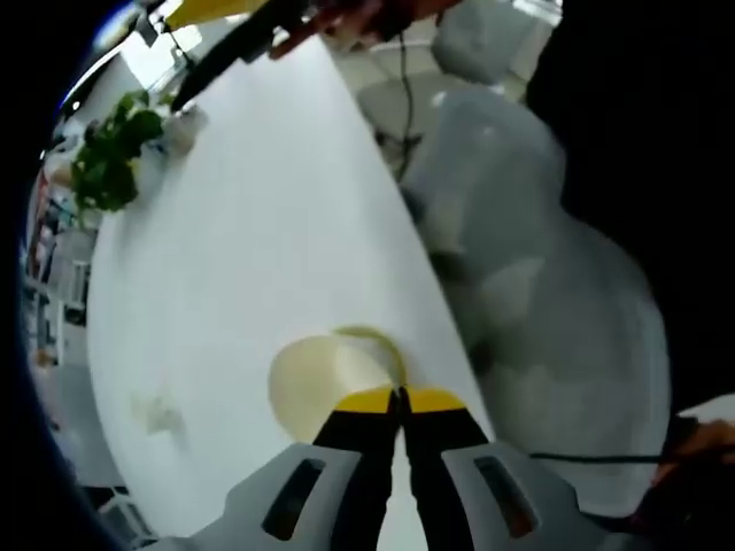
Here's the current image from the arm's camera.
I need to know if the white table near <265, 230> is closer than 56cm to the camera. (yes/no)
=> Yes.
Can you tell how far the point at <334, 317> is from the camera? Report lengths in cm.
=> 25.6cm.
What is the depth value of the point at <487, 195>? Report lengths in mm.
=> 204mm.
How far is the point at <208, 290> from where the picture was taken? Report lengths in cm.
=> 27.8cm.
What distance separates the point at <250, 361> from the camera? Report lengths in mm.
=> 250mm.
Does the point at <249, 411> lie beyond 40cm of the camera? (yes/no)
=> No.
